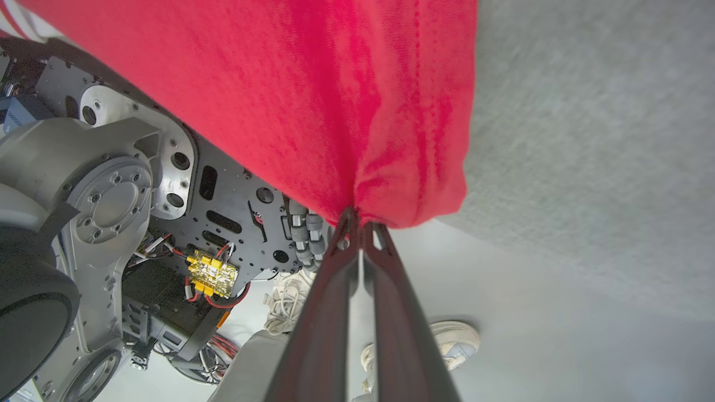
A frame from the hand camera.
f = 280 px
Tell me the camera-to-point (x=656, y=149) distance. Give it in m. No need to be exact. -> 0.10
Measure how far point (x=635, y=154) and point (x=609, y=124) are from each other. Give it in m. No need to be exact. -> 0.02
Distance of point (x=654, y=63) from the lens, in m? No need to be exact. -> 0.08
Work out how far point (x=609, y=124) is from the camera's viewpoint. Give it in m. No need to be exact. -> 0.10
